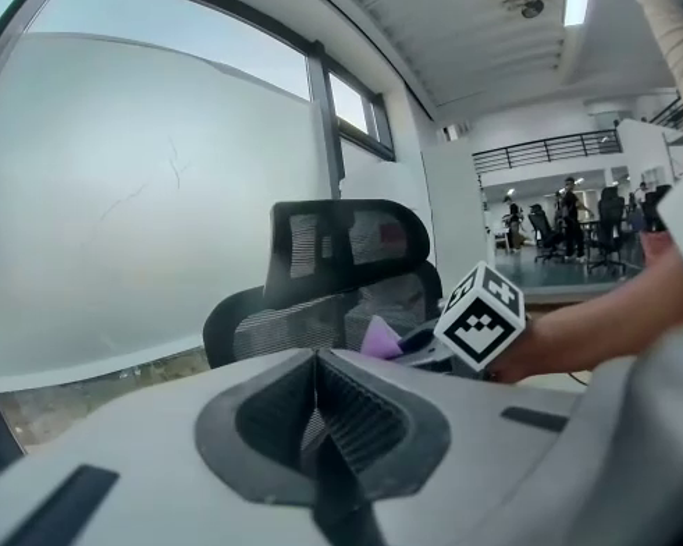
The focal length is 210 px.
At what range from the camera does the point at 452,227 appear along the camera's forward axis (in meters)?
1.68

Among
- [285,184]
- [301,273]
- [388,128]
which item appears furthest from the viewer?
[388,128]

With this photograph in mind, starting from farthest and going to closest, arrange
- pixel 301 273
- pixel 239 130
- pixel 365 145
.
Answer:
1. pixel 365 145
2. pixel 239 130
3. pixel 301 273

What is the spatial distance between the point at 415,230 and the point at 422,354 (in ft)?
0.93

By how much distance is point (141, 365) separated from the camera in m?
0.51

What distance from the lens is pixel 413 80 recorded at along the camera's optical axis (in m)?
1.61

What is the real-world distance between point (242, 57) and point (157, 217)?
994 mm

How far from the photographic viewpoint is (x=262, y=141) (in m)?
0.83

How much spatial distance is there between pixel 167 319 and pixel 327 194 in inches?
41.17

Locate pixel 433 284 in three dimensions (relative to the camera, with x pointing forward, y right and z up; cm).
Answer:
(53.9, 23.8, -3.4)

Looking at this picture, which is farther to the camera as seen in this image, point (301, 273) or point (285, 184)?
point (285, 184)

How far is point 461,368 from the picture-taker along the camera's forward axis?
0.736 ft

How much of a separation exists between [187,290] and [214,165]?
19.99 inches

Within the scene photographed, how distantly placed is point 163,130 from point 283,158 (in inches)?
22.73

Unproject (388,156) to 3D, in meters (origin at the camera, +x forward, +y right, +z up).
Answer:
(1.762, 0.466, 1.058)

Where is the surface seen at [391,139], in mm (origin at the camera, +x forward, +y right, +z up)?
(1790, 523, 1265)

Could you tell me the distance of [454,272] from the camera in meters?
1.74

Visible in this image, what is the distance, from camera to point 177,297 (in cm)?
60.7

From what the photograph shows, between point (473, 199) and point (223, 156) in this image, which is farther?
point (473, 199)

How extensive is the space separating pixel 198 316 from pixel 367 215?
0.69m

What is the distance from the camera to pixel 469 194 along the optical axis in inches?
60.14

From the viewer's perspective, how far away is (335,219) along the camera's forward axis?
0.39m

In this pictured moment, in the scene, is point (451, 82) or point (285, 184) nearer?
point (285, 184)
